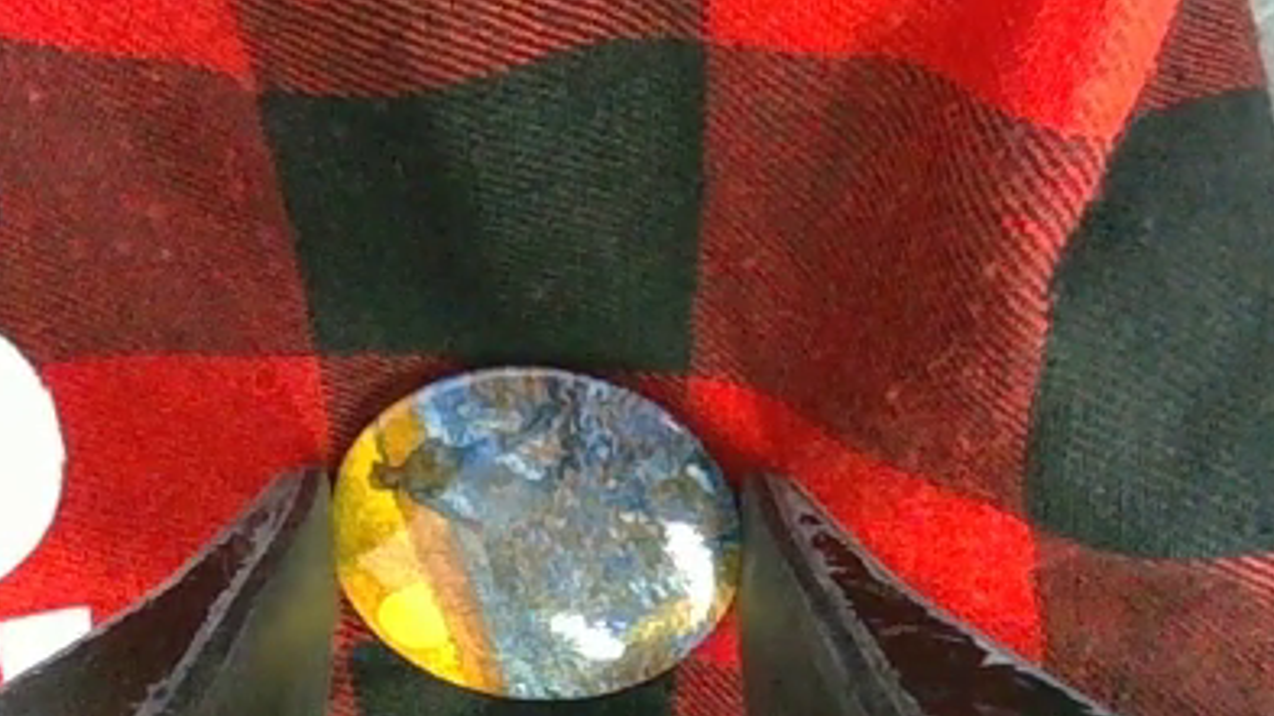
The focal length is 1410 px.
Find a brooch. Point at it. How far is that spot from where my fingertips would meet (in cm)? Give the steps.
Where the fingertips would meet: pixel (539, 504), depth ~ 14.9 cm
Brooch: pixel (536, 529), depth ~ 13.6 cm
Forward = object depth - fingertip depth = 13.6 - 14.9 = -1.3 cm
Right of the fingertips ~ 0.0 cm
Down from the fingertips ~ 0.1 cm
Distance = sqrt(forward**2 + right**2 + down**2) = sqrt((-1.3)**2 + 0.0**2 + 0.1**2) = 1.3 cm
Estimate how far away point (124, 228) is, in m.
0.128
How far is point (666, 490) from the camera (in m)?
0.136
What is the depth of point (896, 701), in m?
0.086
